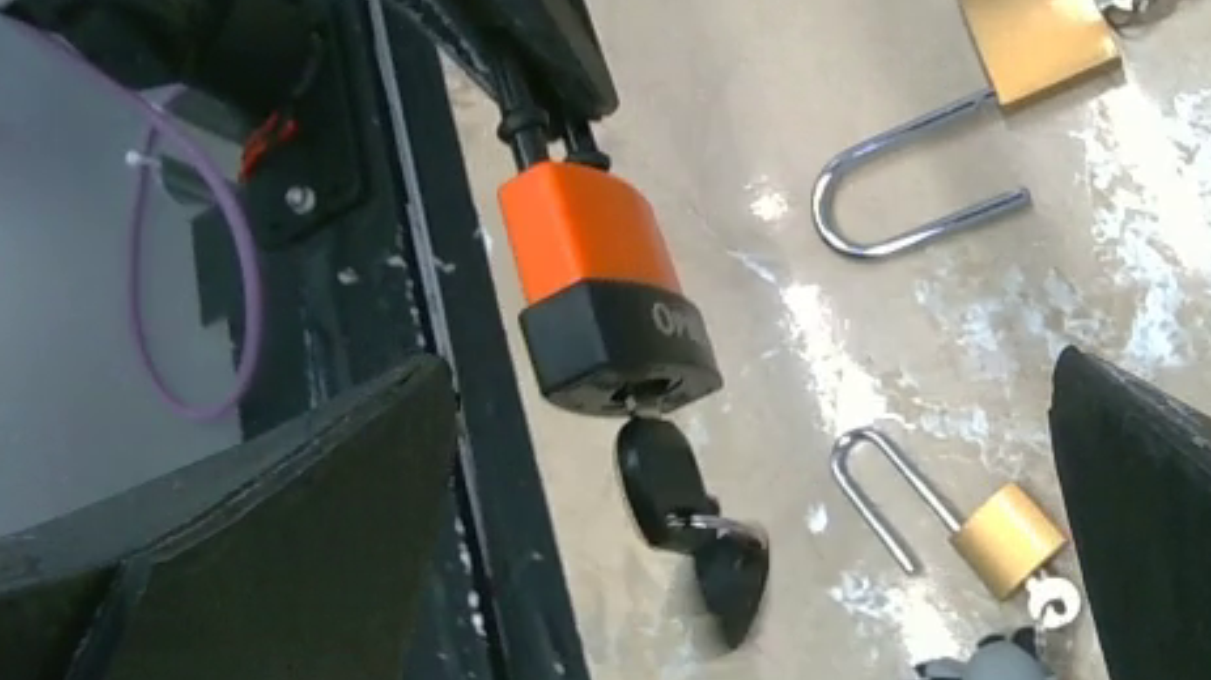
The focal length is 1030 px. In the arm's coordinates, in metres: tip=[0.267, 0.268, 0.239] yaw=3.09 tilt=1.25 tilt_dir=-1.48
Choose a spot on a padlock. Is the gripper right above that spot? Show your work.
Padlock: pixel (1008, 537)
Going straight down, the gripper lands at: (1013, 512)
Error right in the image ≈ -0.003 m
Error up in the image ≈ -0.008 m
Image right, in the arm's axes = (cos(yaw), sin(yaw)) = (cos(3.09), sin(3.09)) = (-0.999, 0.052)
Image up, in the arm's axes = (-sin(yaw), cos(yaw)) = (-0.052, -0.999)
Move = error right × image right + error up × image up = -0.003 × (-0.999, 0.052) + (-0.008) × (-0.052, -0.999) = (0.003, 0.008) m
New position = tip + move = (0.267, 0.268) + (0.003, 0.008) = (0.270, 0.276) m
Distance to move = √(0.003² + 0.008²) = 0.009 m
Lined up (within 0.02 m)? 0.009 < 0.02, so yes
